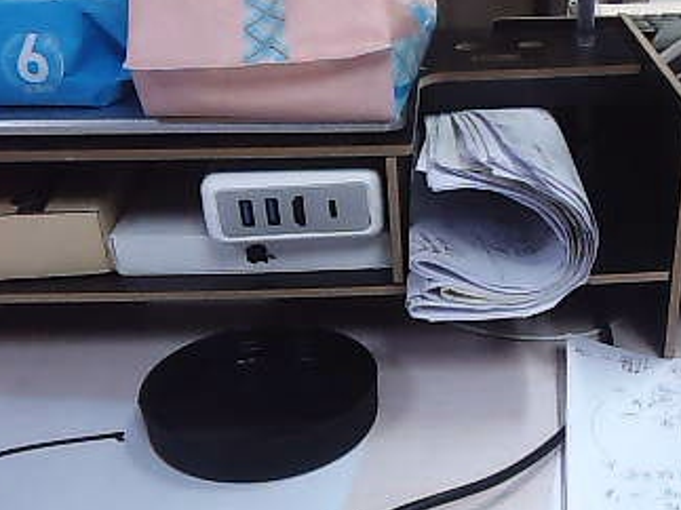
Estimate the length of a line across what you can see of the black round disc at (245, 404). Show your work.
Actual size ≈ 9.9 cm
Edge pixels: (138, 404), (376, 404)
Size in pixels = 376 - 138 = 238 px
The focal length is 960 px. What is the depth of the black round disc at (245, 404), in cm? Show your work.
Depth = focal length * actual size / size in pixels = 960 * 9.9 / 238 = 39.9 cm
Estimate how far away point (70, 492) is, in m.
0.375
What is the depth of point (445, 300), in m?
0.404
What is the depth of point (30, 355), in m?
0.466
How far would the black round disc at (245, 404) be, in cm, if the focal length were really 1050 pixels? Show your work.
Depth = focal length * actual size / size in pixels = 1050 * 9.9 / 238 = 43.7 cm
